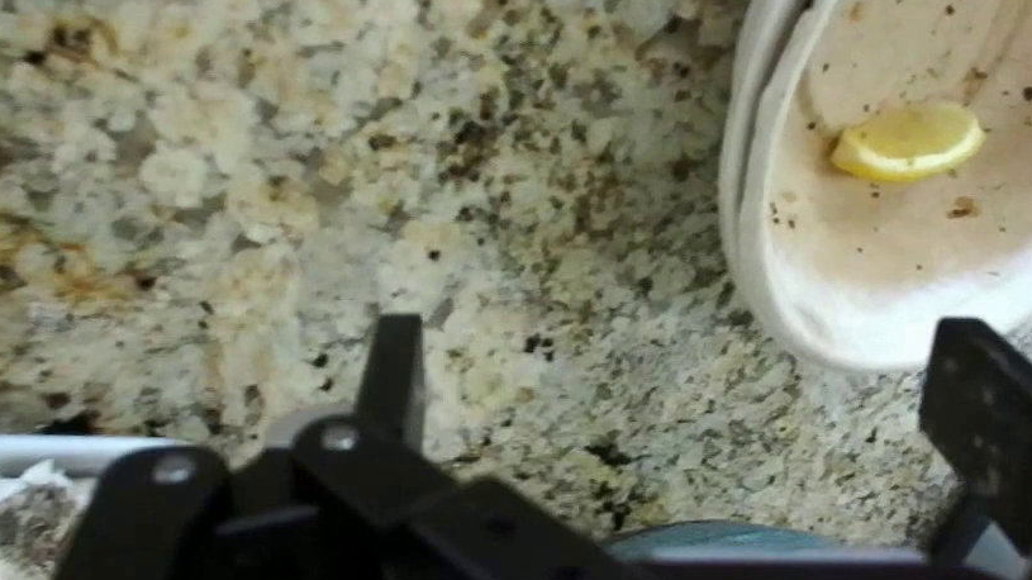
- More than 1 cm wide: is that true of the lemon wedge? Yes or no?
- yes
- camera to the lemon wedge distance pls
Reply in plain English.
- Seen from the camera, the lemon wedge lies at a depth of 32.4 cm.
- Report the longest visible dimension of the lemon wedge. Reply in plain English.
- The maximum extent of the lemon wedge is roughly 5.6 cm.
